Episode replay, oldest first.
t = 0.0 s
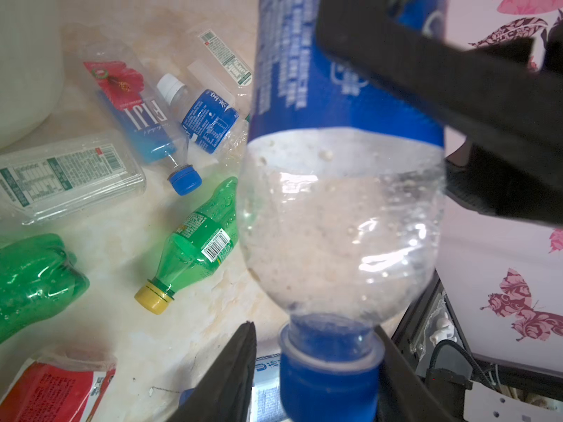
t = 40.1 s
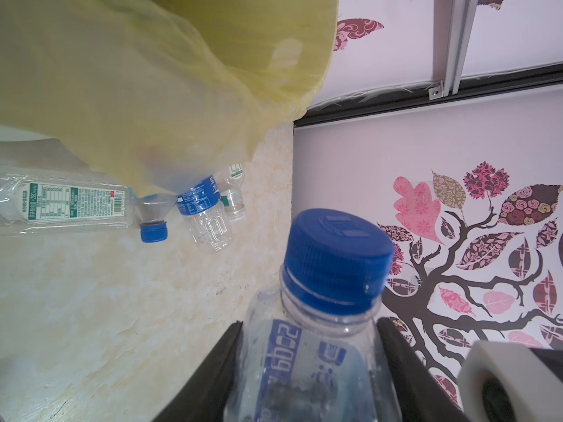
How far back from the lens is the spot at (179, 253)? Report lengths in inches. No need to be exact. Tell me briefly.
Estimated at 16 in.

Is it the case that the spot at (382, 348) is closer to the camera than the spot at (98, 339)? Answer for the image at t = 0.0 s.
yep

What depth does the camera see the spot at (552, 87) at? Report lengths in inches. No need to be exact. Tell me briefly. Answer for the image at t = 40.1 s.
Looks like 17 in.

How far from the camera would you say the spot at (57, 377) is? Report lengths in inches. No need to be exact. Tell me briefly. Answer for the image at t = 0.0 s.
I'd estimate 8 in.

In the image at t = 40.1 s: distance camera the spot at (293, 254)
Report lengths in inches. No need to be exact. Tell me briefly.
3 in or so.

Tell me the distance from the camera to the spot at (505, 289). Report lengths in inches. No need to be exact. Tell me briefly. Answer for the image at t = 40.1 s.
It's 19 in away.

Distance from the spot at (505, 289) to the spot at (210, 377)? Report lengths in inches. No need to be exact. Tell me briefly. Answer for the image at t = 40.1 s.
That's roughly 26 in.

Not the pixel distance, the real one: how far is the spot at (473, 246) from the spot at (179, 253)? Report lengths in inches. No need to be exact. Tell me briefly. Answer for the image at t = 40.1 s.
Estimated: 25 in.

